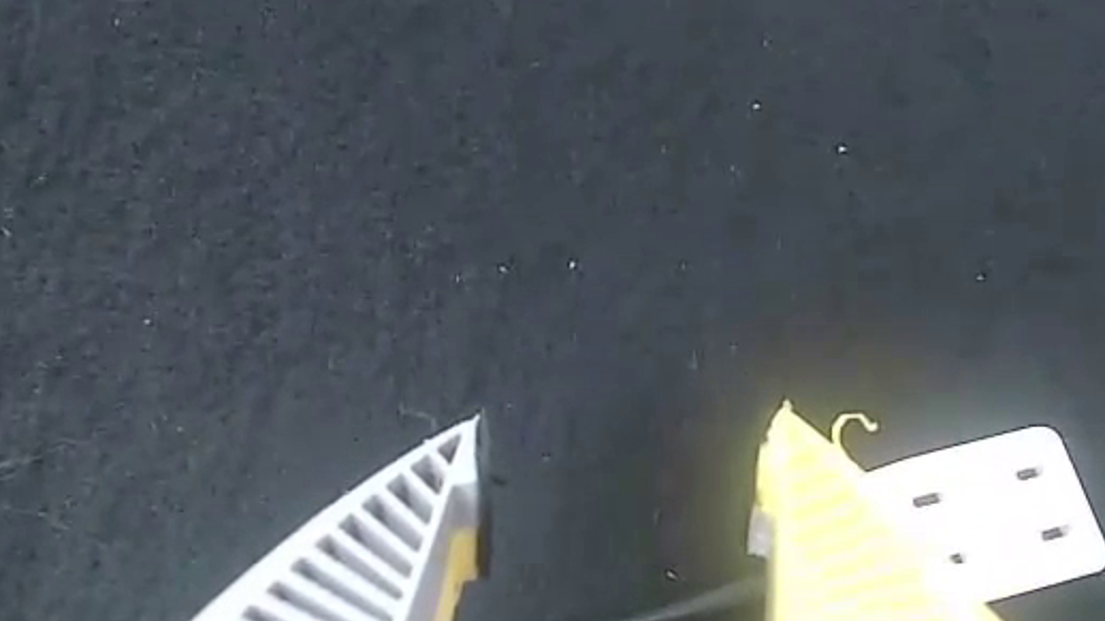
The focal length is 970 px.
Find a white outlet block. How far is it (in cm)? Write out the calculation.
Position in the image: (995, 506)
Edge pixels: (964, 445), (1007, 596)
Size in the image = √((1007 − 964)² + (596 − 445)²) = 157 px
True size ≈ 2.9 cm
Distance = focal length × true size / size in the image = 970 × 2.9 / 157 = 17.9 cm
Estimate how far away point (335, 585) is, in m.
0.094
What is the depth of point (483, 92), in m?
0.234
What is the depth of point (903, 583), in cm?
8.9
